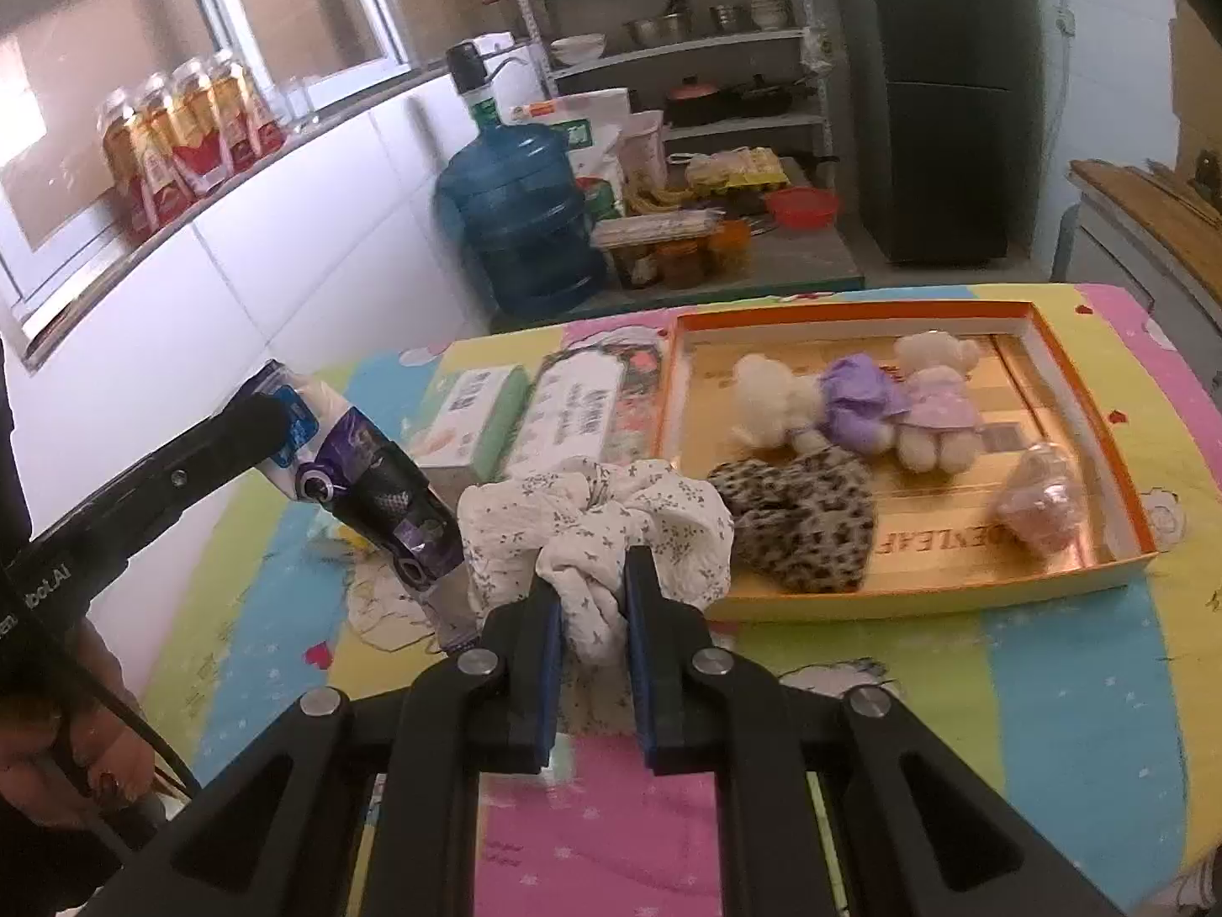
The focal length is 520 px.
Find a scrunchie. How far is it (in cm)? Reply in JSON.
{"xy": [595, 527], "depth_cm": 12.4}
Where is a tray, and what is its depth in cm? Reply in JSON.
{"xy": [923, 598], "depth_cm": 19.3}
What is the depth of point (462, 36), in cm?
137.8
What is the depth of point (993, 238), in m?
1.521
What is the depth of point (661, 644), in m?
0.086
